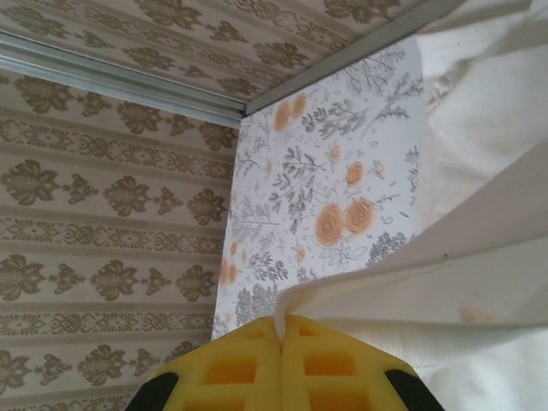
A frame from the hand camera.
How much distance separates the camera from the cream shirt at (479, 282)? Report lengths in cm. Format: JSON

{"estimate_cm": 16.0}

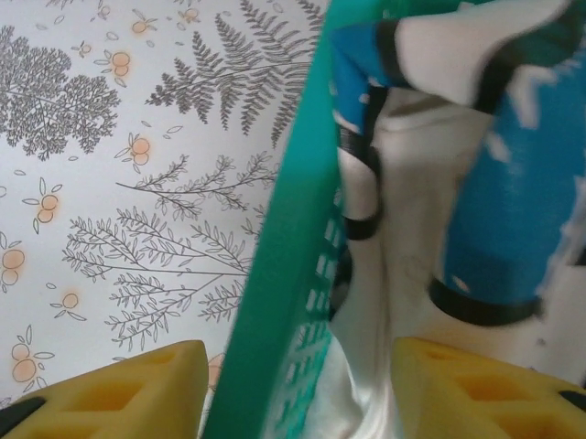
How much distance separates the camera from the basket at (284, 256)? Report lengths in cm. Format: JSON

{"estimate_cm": 8.6}

